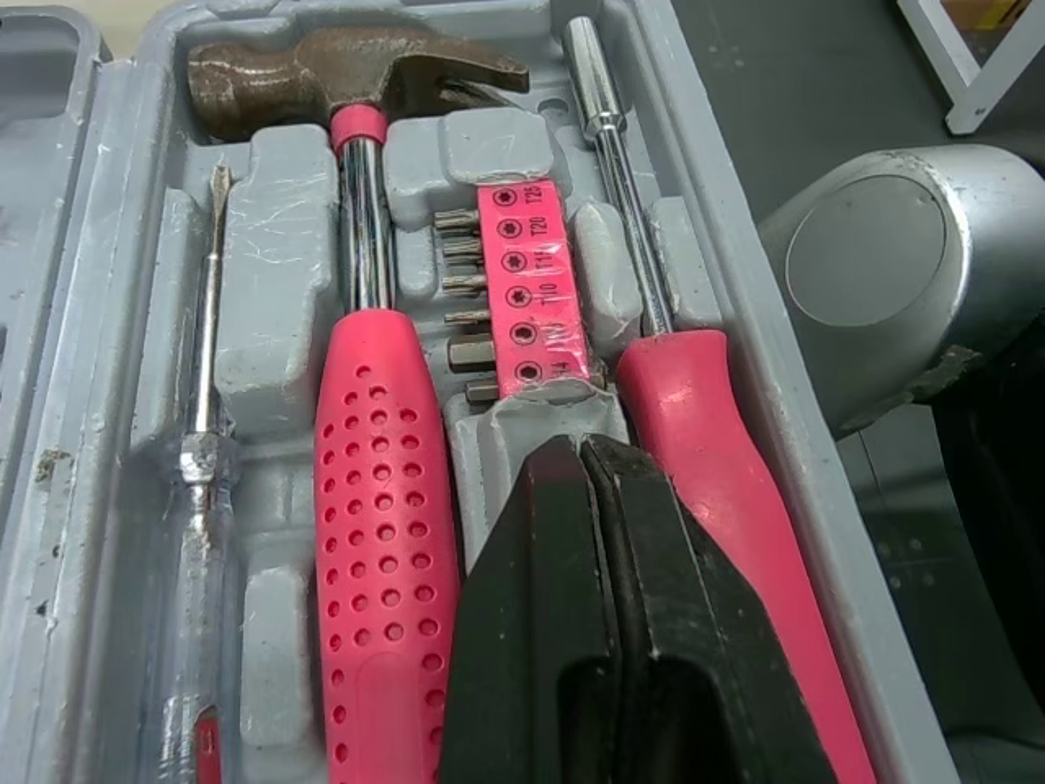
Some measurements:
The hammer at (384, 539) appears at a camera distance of 0.096 meters.
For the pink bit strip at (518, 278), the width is 0.016 meters.
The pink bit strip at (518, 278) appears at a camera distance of 0.116 meters.
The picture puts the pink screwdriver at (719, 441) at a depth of 0.100 meters.
